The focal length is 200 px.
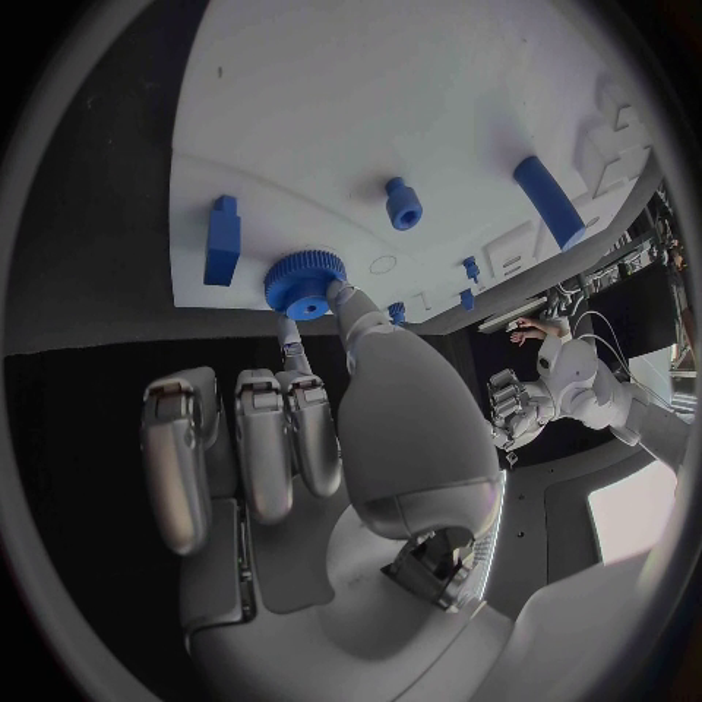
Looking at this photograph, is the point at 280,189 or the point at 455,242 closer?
the point at 280,189

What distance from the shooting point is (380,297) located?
207mm

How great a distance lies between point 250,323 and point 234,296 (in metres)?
0.067

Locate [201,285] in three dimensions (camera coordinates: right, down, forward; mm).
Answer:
(-95, -35, 107)

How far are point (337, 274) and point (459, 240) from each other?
0.334 ft

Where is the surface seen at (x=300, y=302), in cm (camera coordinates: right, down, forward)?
(-2.8, -2.5, 12.0)

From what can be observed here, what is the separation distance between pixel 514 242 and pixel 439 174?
0.137 meters

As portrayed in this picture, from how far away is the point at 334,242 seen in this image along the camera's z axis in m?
0.109

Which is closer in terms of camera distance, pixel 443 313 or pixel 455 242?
pixel 455 242

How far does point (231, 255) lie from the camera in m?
0.063

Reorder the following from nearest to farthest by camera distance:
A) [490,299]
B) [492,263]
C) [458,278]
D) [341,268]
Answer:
1. [341,268]
2. [492,263]
3. [458,278]
4. [490,299]

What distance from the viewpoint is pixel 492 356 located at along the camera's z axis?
242.5cm

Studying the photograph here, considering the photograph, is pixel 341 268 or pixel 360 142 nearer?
pixel 360 142

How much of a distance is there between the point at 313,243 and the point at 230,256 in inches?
2.12

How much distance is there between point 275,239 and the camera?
9.4 cm

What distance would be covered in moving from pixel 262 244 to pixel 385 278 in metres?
0.111

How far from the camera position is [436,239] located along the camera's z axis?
4.34 inches

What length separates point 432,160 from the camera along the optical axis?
0.058 meters

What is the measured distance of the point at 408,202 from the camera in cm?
6.3

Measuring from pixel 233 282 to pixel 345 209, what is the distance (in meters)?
0.086

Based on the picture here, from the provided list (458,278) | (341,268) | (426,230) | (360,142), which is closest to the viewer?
(360,142)

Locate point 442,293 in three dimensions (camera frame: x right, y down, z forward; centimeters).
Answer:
(13.1, -6.3, 24.3)

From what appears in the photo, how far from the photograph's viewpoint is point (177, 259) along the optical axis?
0.264 ft
